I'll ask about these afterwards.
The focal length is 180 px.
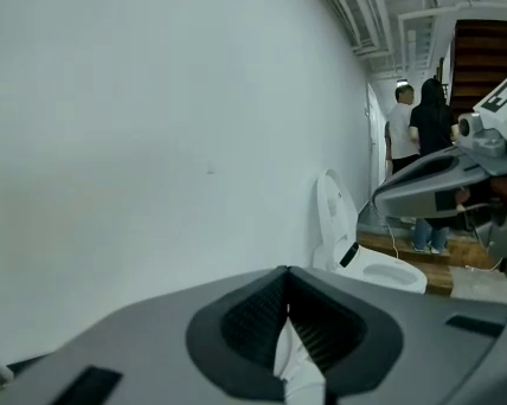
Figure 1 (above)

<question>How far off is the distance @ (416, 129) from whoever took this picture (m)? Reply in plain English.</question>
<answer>The camera is separated from the distance @ (416, 129) by 1.117 m.</answer>
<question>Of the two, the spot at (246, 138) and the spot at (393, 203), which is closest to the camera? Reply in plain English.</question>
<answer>In the comparison between the spot at (246, 138) and the spot at (393, 203), the closer to the camera is the spot at (393, 203).</answer>
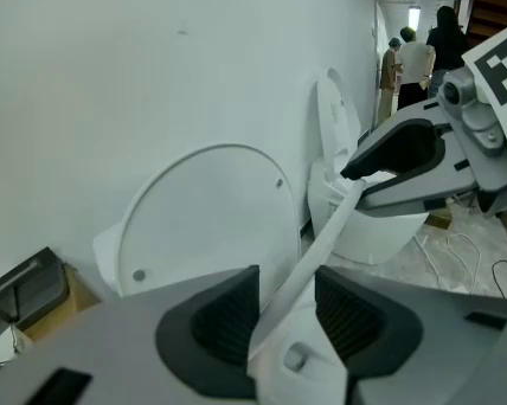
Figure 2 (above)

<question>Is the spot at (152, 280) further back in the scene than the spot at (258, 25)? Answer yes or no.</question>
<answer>No.</answer>
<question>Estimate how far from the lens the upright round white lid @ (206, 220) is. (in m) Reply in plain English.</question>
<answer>The upright round white lid @ (206, 220) is at a depth of 0.252 m.</answer>
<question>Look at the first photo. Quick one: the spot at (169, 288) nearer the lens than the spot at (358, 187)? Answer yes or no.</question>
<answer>Yes.</answer>
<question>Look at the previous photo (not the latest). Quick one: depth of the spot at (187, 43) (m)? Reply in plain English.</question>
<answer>The estimated depth of the spot at (187, 43) from the camera is 0.395 m.</answer>
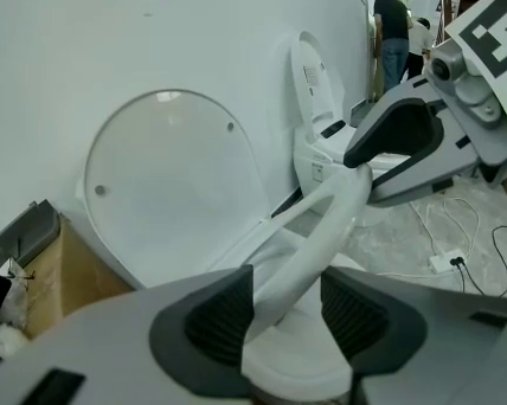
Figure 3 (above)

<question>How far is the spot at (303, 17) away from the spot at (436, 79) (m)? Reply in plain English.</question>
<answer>The distance separating the spot at (303, 17) and the spot at (436, 79) is roughly 1.137 m.</answer>
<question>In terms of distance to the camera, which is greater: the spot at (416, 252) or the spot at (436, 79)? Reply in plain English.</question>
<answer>Comparing the spot at (416, 252) with the spot at (436, 79), the object at greater depth is the spot at (416, 252).</answer>
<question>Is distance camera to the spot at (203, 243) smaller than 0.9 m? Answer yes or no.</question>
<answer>Yes.</answer>
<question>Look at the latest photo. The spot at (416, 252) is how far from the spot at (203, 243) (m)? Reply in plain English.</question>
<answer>The straight-line distance between the spot at (203, 243) and the spot at (416, 252) is 1.004 m.</answer>
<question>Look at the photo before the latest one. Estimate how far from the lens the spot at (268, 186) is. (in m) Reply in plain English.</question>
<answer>Measured from the camera, the spot at (268, 186) is 0.332 m away.</answer>
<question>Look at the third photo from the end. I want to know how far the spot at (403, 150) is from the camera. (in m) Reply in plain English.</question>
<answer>The distance from the camera to the spot at (403, 150) is 1.561 m.</answer>
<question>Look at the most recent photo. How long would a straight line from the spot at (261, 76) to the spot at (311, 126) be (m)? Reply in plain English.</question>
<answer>The spot at (261, 76) and the spot at (311, 126) sit about 0.325 m from each other.</answer>
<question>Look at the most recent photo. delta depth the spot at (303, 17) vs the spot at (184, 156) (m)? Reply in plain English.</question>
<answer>The depth gap between the spot at (184, 156) and the farther spot at (303, 17) is 0.351 m.</answer>
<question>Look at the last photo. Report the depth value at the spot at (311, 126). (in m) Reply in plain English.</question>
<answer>The spot at (311, 126) sits 0.764 m from the camera.</answer>
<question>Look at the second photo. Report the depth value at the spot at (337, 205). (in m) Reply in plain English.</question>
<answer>The spot at (337, 205) lies at roughly 0.811 m from the camera.</answer>
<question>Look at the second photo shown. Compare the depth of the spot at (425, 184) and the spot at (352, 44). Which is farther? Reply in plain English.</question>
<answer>Between the spot at (425, 184) and the spot at (352, 44), the more distant from the lens is the spot at (352, 44).</answer>
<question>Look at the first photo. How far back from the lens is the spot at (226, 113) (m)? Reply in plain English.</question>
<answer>The photo places the spot at (226, 113) at a depth of 0.536 m.</answer>
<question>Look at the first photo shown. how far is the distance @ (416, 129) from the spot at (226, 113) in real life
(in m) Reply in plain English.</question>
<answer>The segment joining the spot at (226, 113) and the distance @ (416, 129) has a length of 1.685 m.</answer>
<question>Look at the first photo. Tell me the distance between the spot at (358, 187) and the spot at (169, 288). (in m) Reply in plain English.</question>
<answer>Straight-line distance, the spot at (358, 187) to the spot at (169, 288): 2.079 m.</answer>
